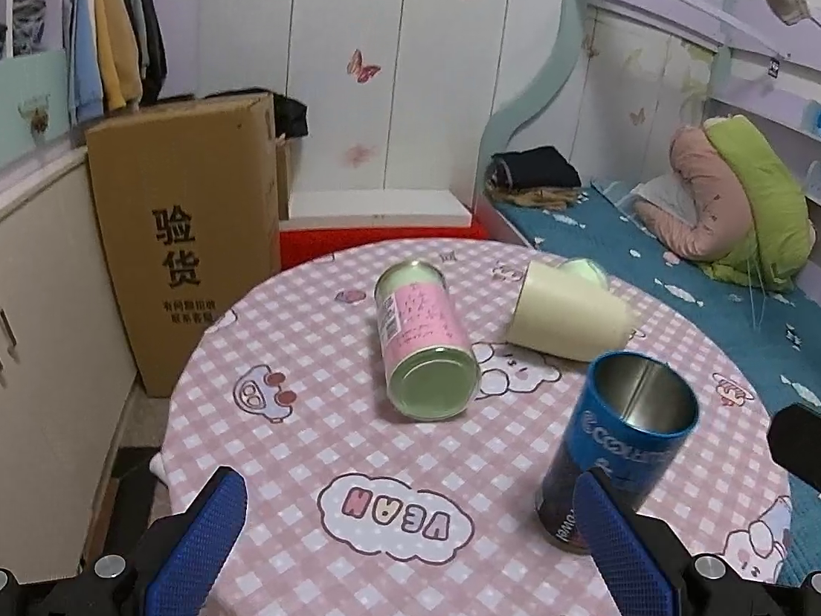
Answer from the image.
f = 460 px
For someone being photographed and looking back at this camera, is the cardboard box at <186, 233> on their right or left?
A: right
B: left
A
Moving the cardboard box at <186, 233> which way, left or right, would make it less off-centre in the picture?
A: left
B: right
B
